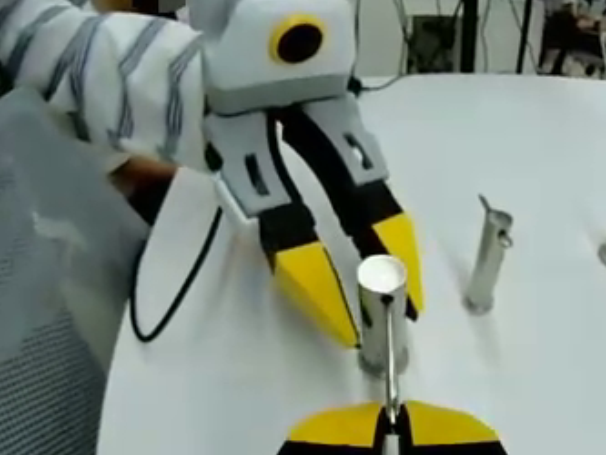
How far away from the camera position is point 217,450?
158 mm

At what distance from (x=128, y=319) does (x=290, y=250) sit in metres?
0.14

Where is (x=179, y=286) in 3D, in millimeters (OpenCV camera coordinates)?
(-83, 38, 245)

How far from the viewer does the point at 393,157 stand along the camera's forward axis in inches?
13.13

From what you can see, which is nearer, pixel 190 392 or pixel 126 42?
pixel 190 392

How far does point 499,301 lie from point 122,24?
1.058ft

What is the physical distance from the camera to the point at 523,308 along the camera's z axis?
190 mm

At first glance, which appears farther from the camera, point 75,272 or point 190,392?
point 75,272

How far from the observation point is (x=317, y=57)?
17.4 cm

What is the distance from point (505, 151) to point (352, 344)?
0.876 feet

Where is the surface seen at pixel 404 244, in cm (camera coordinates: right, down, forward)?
(4.6, 0.8, 17.2)

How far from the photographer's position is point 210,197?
0.32m

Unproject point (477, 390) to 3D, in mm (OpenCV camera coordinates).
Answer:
(81, 79, 160)

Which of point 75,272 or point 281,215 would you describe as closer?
point 281,215

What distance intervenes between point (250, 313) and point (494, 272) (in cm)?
13.7

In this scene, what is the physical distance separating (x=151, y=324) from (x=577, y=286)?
26.6 centimetres

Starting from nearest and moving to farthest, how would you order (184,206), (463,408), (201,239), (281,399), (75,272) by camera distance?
(463,408) → (281,399) → (75,272) → (201,239) → (184,206)

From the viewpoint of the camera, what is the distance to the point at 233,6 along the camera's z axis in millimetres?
156

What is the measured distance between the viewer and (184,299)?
236 millimetres

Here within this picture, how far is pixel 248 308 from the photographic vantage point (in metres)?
0.22

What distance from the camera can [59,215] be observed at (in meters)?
0.24

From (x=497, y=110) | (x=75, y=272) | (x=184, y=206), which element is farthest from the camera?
(x=497, y=110)

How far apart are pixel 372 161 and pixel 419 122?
22.4cm
